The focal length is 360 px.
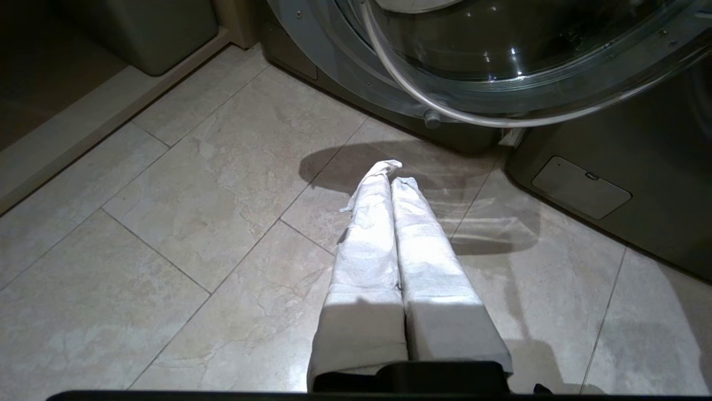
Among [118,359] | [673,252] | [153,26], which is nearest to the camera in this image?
[118,359]

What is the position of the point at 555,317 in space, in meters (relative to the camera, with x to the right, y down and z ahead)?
(0.396, 0.222, 0.728)

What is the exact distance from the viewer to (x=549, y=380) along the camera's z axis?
671mm

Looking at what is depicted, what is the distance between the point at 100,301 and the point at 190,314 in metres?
0.18

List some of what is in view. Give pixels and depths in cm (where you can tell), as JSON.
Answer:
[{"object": "grey solid-walled bin", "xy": [161, 28], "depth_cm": 87.3}, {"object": "open door", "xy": [500, 61]}]

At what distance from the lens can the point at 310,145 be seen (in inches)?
35.80

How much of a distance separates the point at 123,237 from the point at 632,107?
97.8cm

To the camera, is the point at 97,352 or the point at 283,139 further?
the point at 283,139

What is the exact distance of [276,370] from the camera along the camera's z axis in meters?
0.66

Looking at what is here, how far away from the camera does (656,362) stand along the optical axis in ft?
2.28

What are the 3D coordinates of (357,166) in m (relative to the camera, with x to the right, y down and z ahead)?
(-0.001, -0.095, 0.885)

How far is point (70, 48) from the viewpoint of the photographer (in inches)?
38.60

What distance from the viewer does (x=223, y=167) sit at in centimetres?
86.4

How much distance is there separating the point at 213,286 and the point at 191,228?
14.6 cm

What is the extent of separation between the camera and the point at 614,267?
0.79m

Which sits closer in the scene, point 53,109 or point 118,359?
point 118,359

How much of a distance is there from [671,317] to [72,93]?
4.757 feet

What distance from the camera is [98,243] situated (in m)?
0.76
